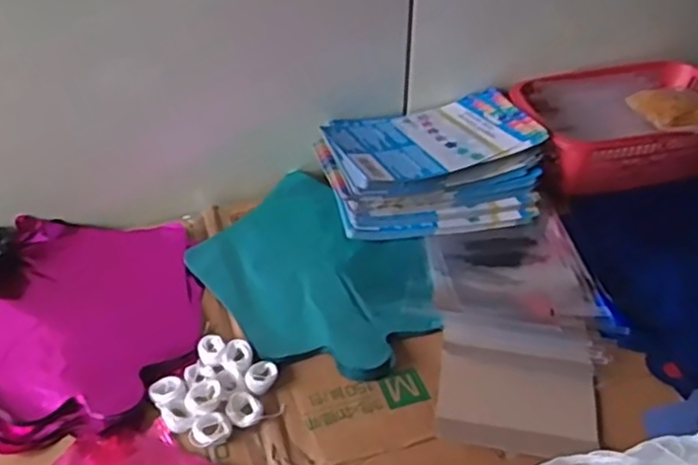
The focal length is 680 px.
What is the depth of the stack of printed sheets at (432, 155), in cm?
67.7
